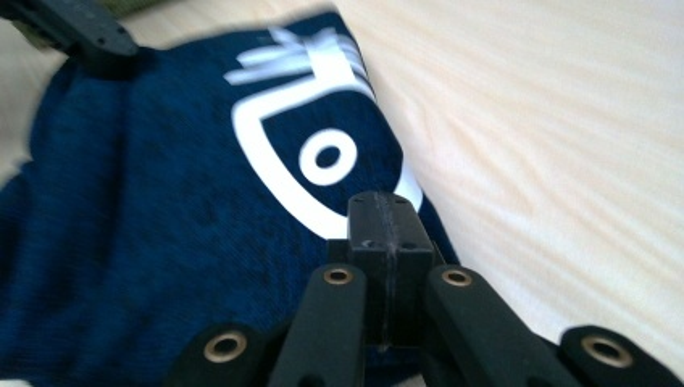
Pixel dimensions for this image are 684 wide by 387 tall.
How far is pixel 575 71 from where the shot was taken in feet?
0.703

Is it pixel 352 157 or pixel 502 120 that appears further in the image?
pixel 502 120

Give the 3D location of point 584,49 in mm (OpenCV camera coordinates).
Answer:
(158, -94, 226)

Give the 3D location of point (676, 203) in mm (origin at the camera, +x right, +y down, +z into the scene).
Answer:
(152, 5, 158)

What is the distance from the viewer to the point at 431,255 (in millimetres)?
71

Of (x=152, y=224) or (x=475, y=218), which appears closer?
(x=152, y=224)

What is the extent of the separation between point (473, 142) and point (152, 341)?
16.8 centimetres

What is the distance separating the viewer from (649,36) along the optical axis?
0.750 ft

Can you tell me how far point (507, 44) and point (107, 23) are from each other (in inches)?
9.19

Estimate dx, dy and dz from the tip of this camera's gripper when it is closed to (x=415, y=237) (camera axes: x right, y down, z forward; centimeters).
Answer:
(0.7, 0.3, -3.7)

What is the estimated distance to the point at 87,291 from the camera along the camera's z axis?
0.100 metres

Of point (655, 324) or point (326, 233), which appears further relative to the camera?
point (655, 324)

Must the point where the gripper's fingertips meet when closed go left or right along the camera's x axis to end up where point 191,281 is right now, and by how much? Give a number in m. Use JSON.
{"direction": "left", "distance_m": 0.052}

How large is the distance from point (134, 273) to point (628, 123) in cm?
23.9

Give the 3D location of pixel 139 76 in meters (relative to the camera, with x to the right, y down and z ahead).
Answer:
(-0.093, -0.054, 0.160)

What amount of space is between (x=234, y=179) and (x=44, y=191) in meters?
0.059

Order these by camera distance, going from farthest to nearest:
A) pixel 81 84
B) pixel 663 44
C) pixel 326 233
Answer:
pixel 663 44 > pixel 81 84 > pixel 326 233

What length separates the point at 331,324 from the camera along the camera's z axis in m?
0.054

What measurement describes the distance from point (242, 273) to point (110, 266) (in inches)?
1.70

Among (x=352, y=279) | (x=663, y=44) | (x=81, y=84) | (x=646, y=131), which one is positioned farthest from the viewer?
(x=663, y=44)

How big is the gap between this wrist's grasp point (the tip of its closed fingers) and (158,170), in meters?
0.072

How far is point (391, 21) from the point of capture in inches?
10.35

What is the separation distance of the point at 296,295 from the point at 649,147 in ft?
0.638

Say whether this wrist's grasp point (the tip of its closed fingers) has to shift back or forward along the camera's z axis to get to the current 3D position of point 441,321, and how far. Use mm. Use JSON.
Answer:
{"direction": "back", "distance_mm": 52}

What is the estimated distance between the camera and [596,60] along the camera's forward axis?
219 mm

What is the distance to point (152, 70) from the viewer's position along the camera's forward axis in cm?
15.7

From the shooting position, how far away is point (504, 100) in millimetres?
204
